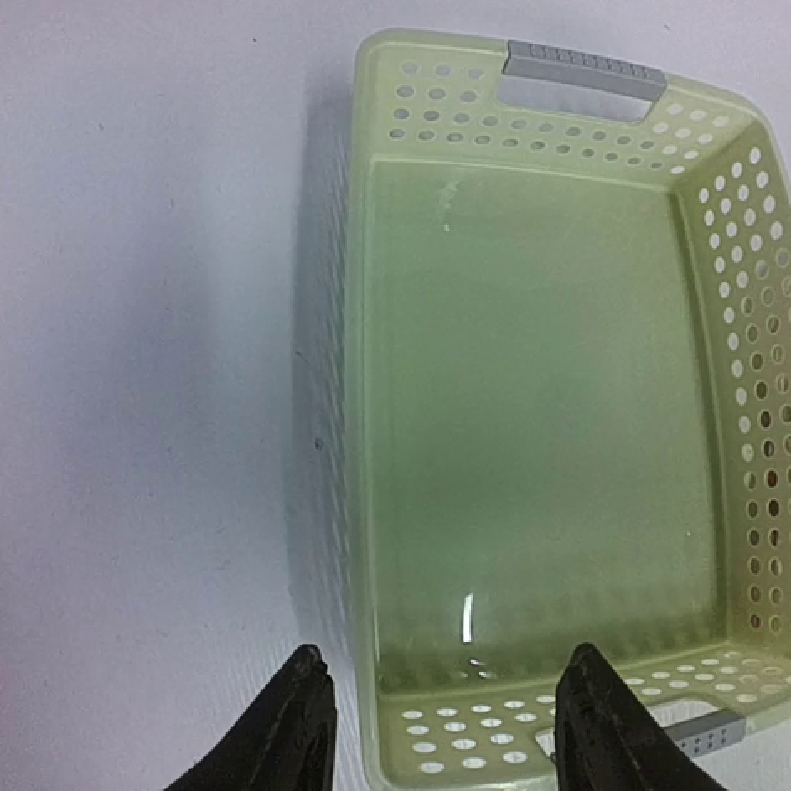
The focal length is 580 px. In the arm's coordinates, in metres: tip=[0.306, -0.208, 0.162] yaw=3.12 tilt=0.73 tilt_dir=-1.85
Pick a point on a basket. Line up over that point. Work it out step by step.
Basket: pixel (595, 454)
Where the gripper would land: (370, 589)
Error right in the picture: about 0.108 m
Error up in the picture: about 0.061 m
Picture right, in the arm's axes = (cos(yaw), sin(yaw)) = (cos(3.12), sin(3.12)) = (-1.000, 0.022)
Picture up, in the arm's axes = (-sin(yaw), cos(yaw)) = (-0.022, -1.000)
Move = error right * picture right + error up * picture up = 0.108 * (-1.000, 0.022) + 0.061 * (-0.022, -1.000) = (-0.109, -0.059) m
Goal = tip + move = (0.306, -0.208) + (-0.109, -0.059) = (0.197, -0.267) m
Distance to move = sqrt((-0.109)^2 + (-0.059)^2) = 0.124 m
Lined up before the move (within 0.02 m)? 0.124 >= 0.02, so no
